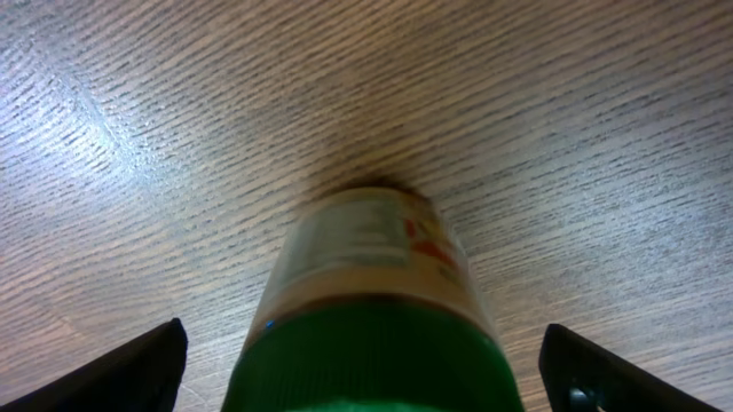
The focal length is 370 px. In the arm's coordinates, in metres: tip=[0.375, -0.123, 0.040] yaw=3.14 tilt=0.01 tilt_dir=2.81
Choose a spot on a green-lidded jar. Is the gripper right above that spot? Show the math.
Green-lidded jar: at (372, 338)
Going straight down, the gripper lands at: (361, 242)
Offset right in the picture ≈ 0.002 m
Offset up in the picture ≈ 0.021 m, after correcting for the viewing angle (in raw pixels, the point is below the landing spot)
Picture right, in the arm's axes = (cos(yaw), sin(yaw)) = (cos(3.14), sin(3.14)) = (-1.000, 0.002)
Picture up, in the arm's axes = (-sin(yaw), cos(yaw)) = (-0.002, -1.000)
Move = offset right × picture right + offset up × picture up = 0.002 × (-1.000, 0.002) + 0.021 × (-0.002, -1.000) = (-0.002, -0.021) m
New position = tip + move = (0.375, -0.123) + (-0.002, -0.021) = (0.373, -0.144) m
Distance to move = √((-0.002)² + (-0.021)²) = 0.021 m
Lined up (within 0.02 m)? 0.021 ≥ 0.02, so no
